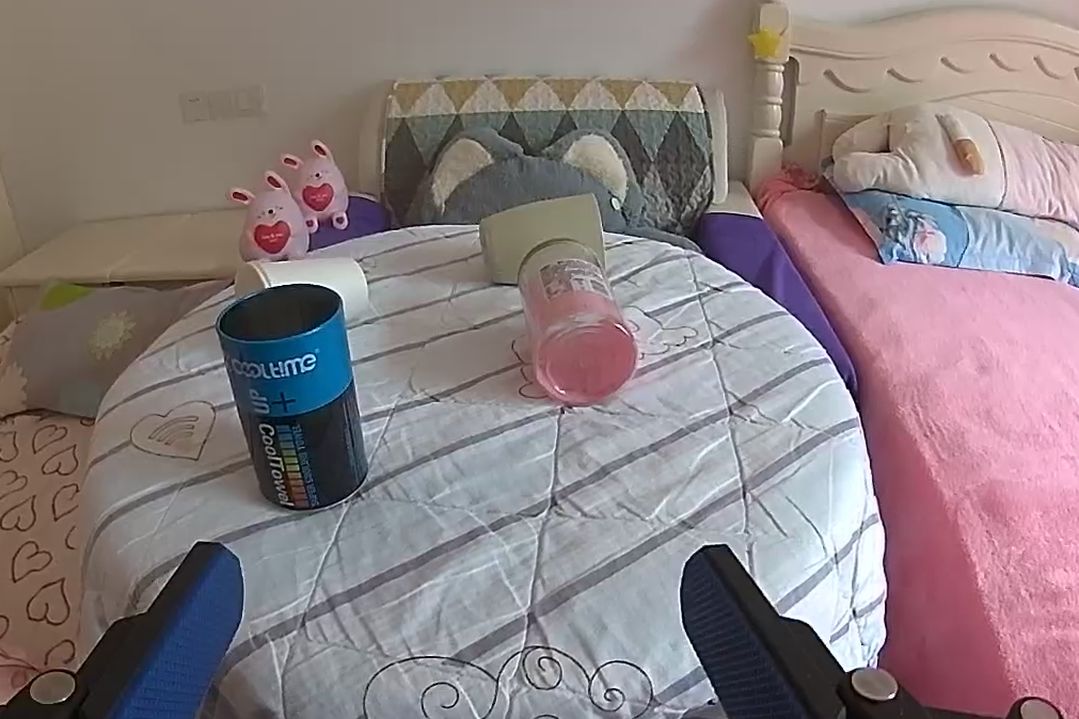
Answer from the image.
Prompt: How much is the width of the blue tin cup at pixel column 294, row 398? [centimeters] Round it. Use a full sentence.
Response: Width-wise, the blue tin cup at pixel column 294, row 398 comes in at 6 cm.

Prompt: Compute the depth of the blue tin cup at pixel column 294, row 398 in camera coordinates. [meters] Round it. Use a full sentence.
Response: Looking through the camera, the blue tin cup at pixel column 294, row 398 is about 0.31 m away.

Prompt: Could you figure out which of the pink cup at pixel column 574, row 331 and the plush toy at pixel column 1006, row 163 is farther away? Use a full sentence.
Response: Between the plush toy at pixel column 1006, row 163 and the pink cup at pixel column 574, row 331, the one that lies farther from the camera is the plush toy.

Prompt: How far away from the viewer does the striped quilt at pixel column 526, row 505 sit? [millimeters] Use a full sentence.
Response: The range from the camera to the striped quilt at pixel column 526, row 505 is 348 mm.

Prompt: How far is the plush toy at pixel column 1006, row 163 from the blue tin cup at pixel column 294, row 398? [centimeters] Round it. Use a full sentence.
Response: From the plush toy at pixel column 1006, row 163 to the blue tin cup at pixel column 294, row 398 it is 142 cm.

